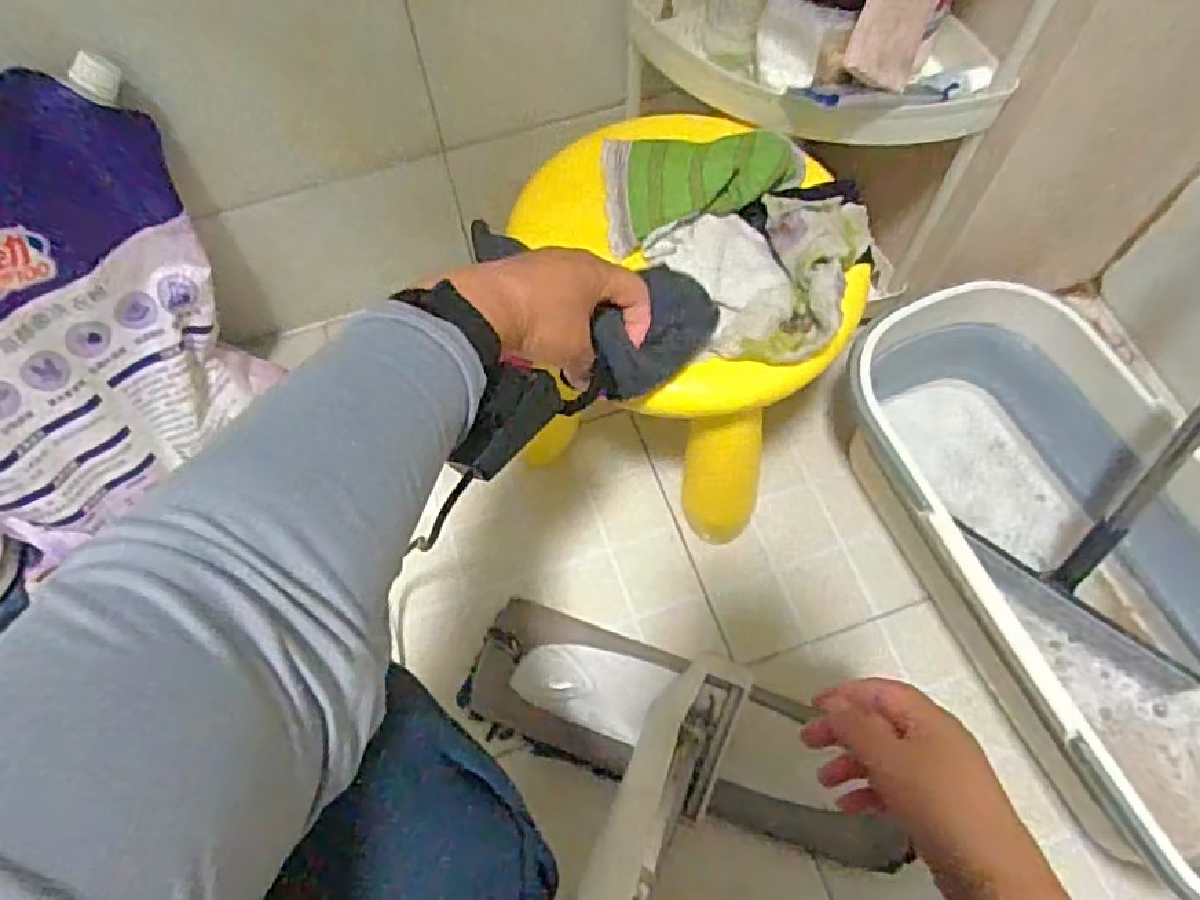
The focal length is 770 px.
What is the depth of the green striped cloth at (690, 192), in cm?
60.2
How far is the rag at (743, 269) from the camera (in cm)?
57.4
